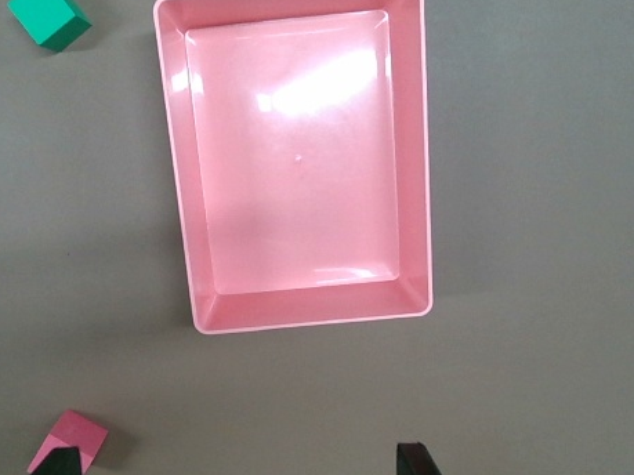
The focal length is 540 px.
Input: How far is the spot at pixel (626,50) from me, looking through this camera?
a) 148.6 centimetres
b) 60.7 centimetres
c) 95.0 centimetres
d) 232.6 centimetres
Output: b
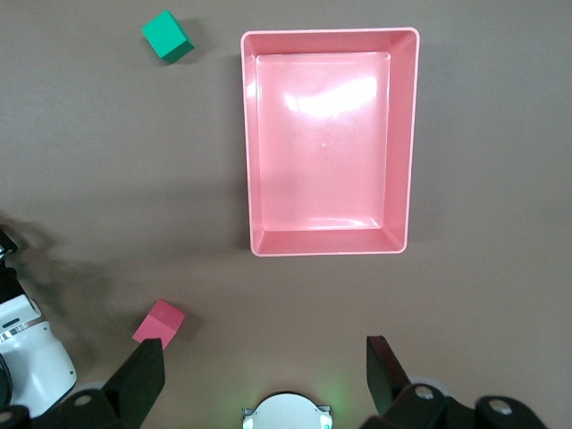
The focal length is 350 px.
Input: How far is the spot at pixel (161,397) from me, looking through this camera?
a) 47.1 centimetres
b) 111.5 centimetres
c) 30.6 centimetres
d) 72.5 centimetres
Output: d
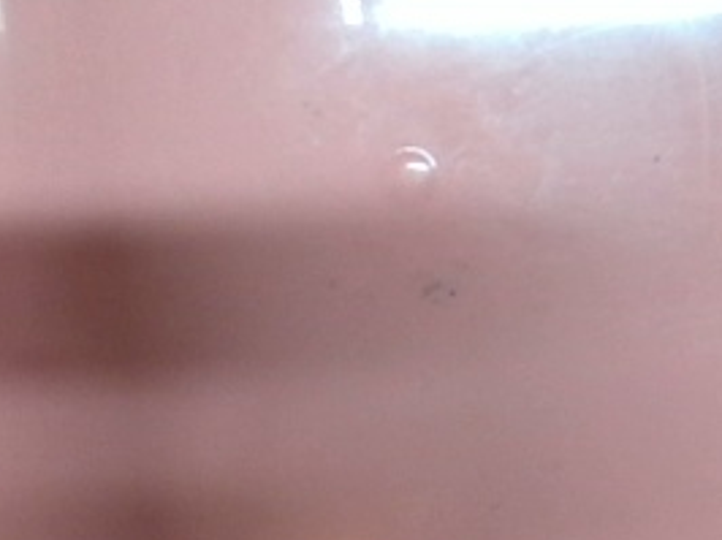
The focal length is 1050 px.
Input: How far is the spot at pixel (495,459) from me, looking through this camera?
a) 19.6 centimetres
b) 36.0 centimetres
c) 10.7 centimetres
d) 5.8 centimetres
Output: a
